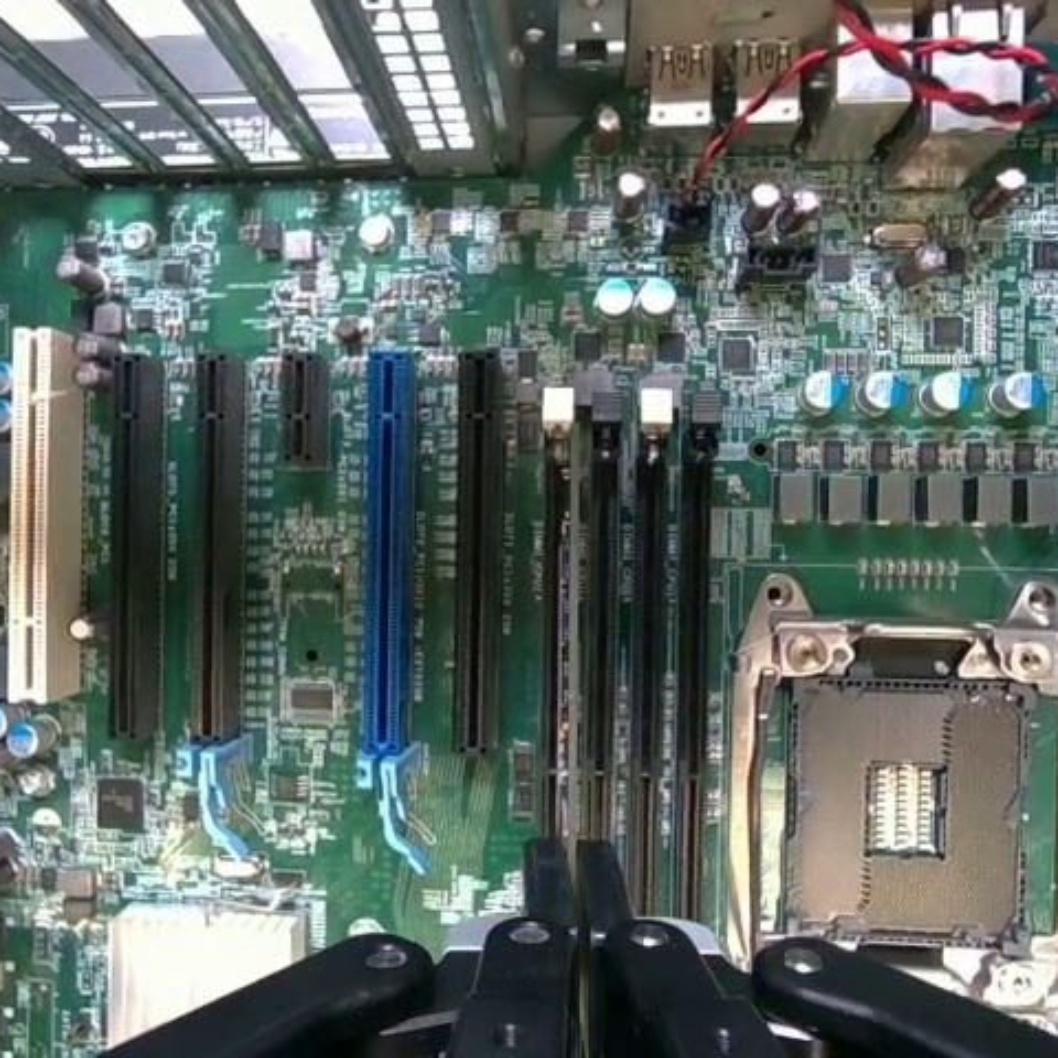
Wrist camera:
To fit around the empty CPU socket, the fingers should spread 0.047 m.
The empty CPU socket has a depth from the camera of 0.192 m.
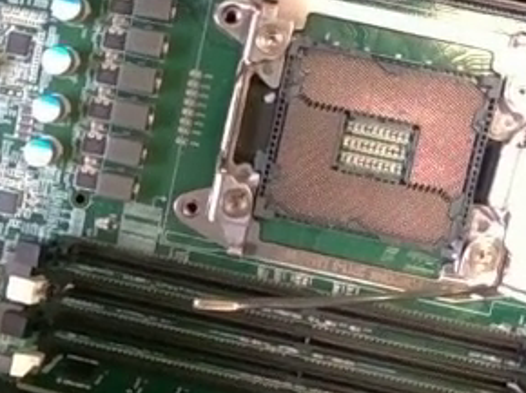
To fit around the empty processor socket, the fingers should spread 0.059 m.
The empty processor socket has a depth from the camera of 0.203 m.
